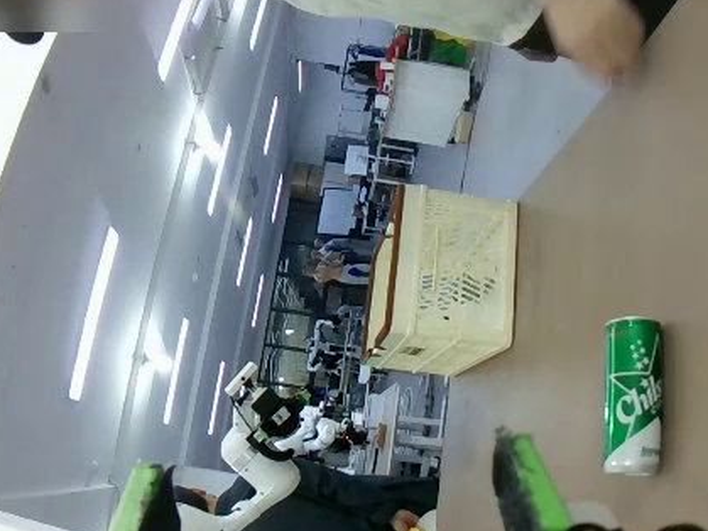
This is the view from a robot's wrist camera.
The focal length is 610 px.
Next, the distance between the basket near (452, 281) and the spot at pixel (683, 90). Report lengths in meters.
Around 0.495 meters.

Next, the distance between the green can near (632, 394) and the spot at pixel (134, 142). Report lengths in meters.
Around 3.794 meters.

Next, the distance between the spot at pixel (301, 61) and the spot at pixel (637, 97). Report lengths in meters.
Around 5.138 meters.

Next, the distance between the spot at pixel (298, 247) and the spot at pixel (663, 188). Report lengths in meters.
Around 4.772 meters.

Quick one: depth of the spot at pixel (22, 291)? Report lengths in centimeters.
Around 268.1 centimeters.

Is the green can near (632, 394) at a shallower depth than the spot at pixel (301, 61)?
Yes.

